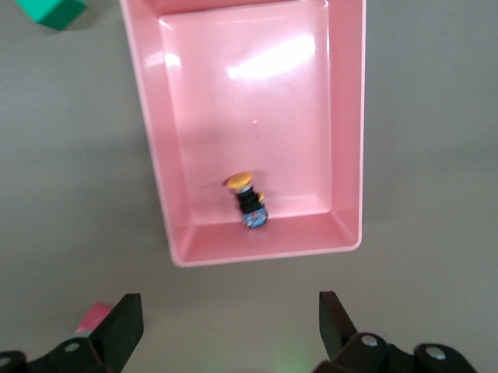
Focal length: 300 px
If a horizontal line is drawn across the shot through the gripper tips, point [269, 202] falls above it.
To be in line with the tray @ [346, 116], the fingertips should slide 13.1 centimeters to the right.
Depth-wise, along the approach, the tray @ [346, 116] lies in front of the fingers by 22.1 centimeters.
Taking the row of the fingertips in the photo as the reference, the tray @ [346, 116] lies above it.
